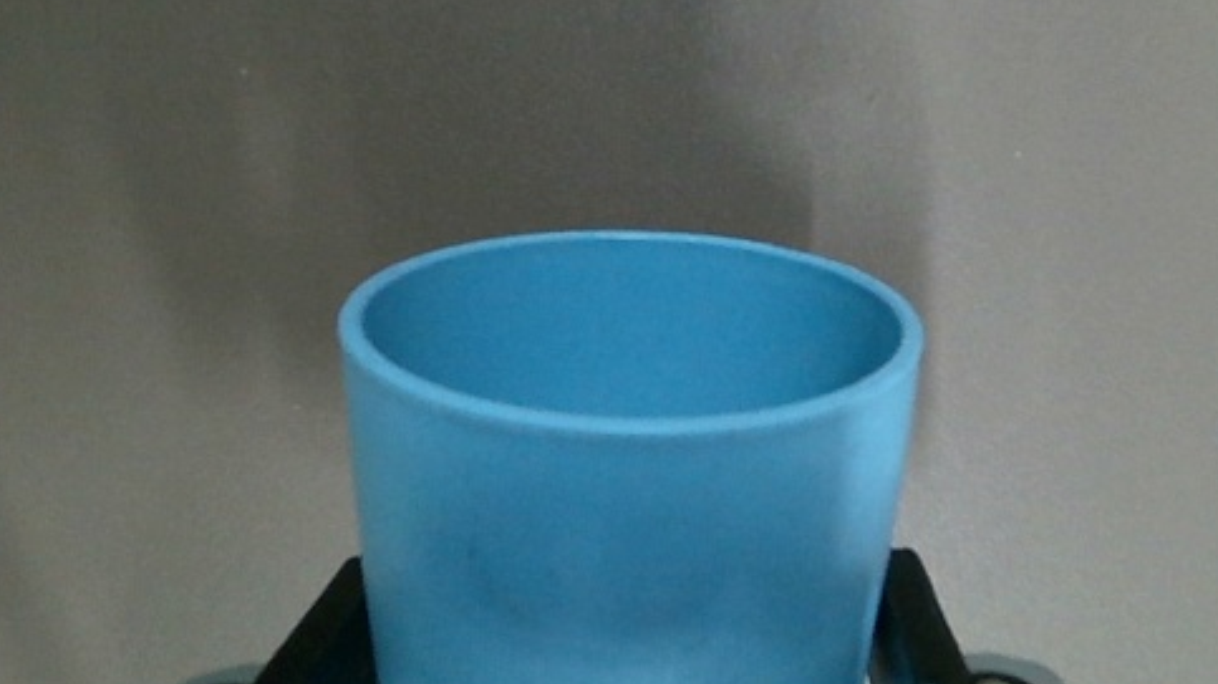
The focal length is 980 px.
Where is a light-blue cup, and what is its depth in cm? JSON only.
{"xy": [631, 440], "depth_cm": 10.1}
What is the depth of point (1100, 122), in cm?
17.9
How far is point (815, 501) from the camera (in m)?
0.114
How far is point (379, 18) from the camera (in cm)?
17.3
